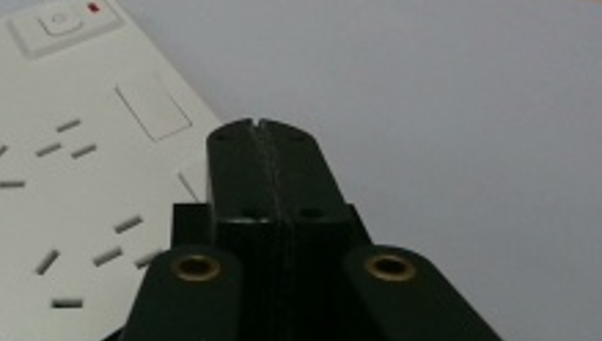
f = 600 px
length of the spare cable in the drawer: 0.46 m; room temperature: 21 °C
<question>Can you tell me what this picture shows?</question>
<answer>A black two-fingered gripper is seen from above, partly in front of a white power strip lying on a plain greyish surface.</answer>
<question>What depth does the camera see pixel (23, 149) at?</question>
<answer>172 mm</answer>
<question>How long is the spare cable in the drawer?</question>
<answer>The spare cable in the drawer is 0.46 m long.</answer>
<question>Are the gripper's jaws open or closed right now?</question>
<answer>Closed</answer>
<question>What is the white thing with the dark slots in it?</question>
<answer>A power strip</answer>
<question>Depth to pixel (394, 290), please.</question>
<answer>70 mm</answer>
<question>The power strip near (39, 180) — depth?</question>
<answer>165 mm</answer>
